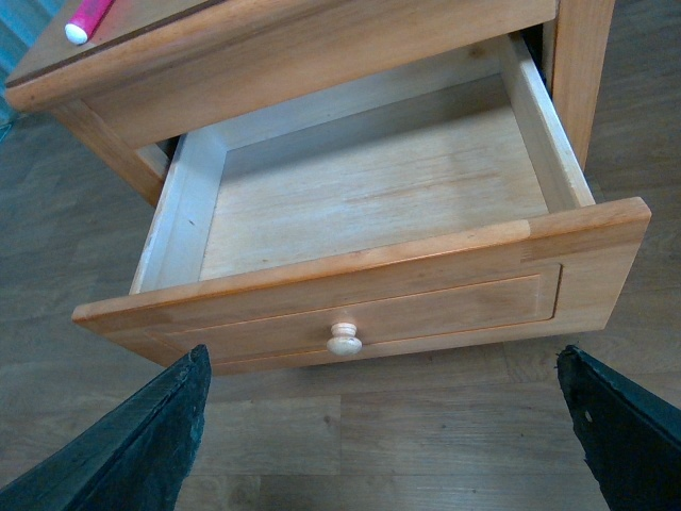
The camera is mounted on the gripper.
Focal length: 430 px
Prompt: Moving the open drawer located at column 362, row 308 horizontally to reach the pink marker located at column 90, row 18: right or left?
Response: Left.

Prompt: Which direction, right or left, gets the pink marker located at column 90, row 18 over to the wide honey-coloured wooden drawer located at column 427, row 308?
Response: Right.

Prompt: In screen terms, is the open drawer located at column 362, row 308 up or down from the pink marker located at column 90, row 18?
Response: Down.

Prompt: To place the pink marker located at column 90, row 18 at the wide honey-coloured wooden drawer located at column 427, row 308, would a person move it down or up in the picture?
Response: Down.

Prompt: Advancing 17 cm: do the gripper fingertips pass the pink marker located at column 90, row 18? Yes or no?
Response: No.

